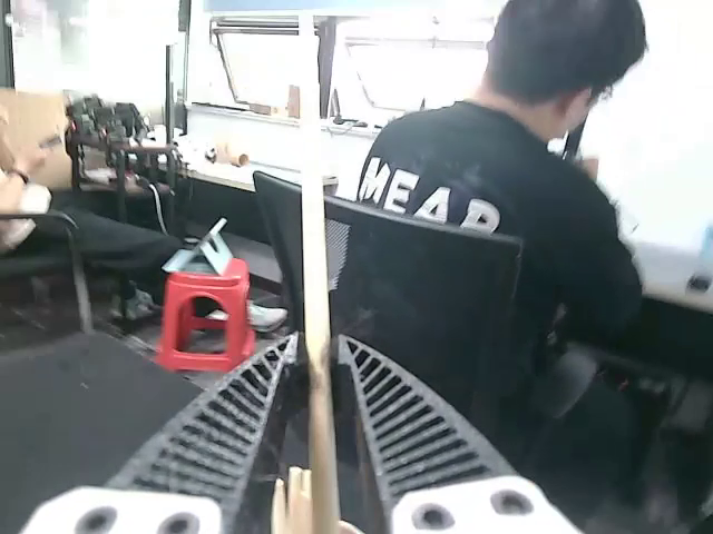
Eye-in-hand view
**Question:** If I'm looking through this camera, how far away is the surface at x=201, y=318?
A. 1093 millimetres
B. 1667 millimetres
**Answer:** B.

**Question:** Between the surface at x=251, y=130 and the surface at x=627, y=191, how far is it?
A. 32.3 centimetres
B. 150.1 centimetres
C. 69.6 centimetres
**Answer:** B.

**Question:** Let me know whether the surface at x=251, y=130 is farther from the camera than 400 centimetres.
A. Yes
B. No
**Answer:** B.

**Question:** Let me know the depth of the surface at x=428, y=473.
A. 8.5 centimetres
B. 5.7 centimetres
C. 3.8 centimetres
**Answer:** A.

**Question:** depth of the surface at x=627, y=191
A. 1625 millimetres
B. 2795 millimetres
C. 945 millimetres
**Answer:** A.

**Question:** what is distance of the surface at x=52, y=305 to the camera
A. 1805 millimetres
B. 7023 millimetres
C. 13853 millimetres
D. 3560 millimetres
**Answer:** A.

